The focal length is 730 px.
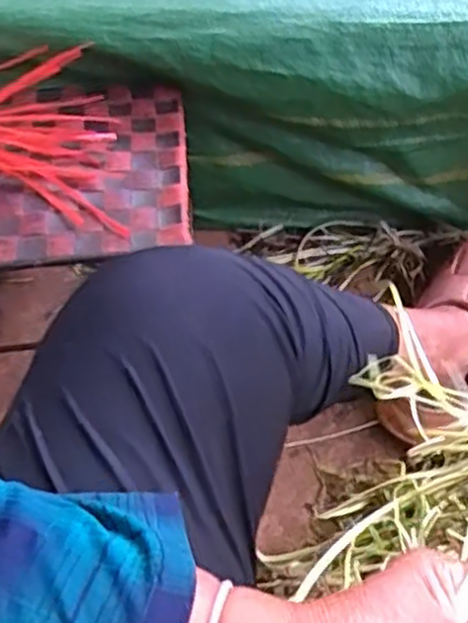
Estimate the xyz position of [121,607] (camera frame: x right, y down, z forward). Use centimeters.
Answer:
(-4.4, 11.8, 31.3)

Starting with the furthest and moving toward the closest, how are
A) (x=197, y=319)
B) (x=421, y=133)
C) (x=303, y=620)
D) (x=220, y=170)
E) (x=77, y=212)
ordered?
(x=220, y=170) → (x=421, y=133) → (x=77, y=212) → (x=197, y=319) → (x=303, y=620)

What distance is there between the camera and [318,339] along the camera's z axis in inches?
21.07

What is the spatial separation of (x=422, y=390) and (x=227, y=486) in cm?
18.1

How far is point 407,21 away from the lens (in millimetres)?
661

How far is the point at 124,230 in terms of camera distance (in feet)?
2.09

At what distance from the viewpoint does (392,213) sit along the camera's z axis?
0.89 meters

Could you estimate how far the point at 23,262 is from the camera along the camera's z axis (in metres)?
0.61

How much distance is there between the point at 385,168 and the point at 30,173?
1.247 feet

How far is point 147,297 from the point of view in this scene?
0.45 m

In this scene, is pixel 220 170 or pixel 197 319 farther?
pixel 220 170

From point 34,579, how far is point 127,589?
1.46 inches

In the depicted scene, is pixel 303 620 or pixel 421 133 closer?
pixel 303 620

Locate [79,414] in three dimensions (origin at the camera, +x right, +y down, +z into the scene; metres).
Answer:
(-0.086, 0.057, 0.433)

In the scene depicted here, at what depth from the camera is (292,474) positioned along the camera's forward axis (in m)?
0.75

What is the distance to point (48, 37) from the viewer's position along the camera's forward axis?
0.68 metres

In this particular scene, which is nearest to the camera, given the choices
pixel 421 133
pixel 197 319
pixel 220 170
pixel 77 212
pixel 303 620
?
pixel 303 620

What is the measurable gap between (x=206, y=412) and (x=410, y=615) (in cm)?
18.1

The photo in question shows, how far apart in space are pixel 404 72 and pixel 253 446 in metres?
0.40

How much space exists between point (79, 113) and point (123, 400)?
34.4 cm

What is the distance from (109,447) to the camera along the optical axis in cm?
42.9

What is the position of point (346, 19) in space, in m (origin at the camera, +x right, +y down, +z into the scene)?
(0.106, -0.277, 0.658)

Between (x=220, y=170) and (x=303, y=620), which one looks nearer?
(x=303, y=620)
